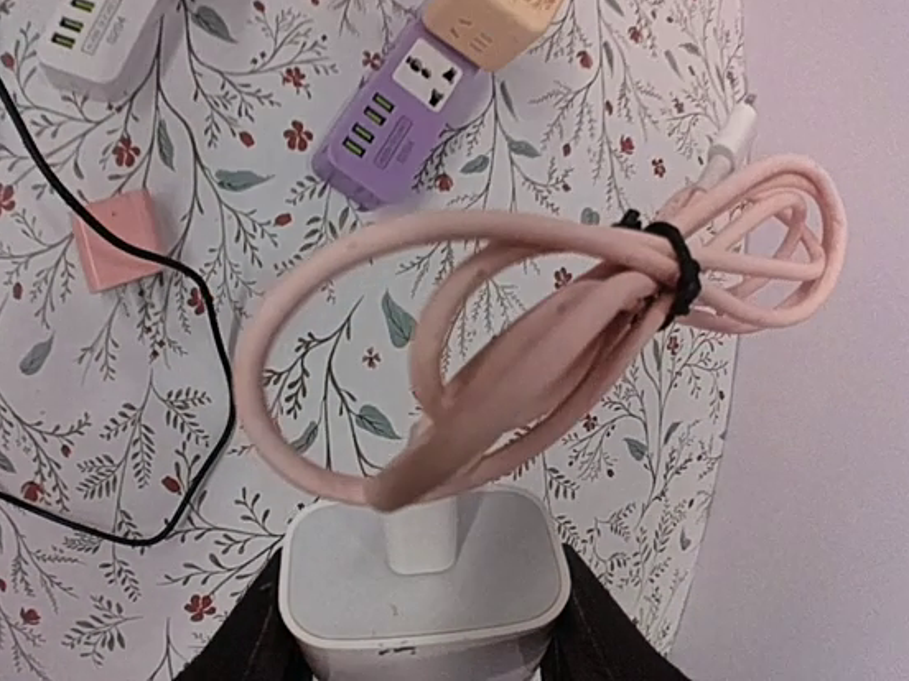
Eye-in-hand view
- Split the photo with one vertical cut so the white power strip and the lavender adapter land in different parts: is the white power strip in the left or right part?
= left
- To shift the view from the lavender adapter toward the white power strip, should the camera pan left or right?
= left
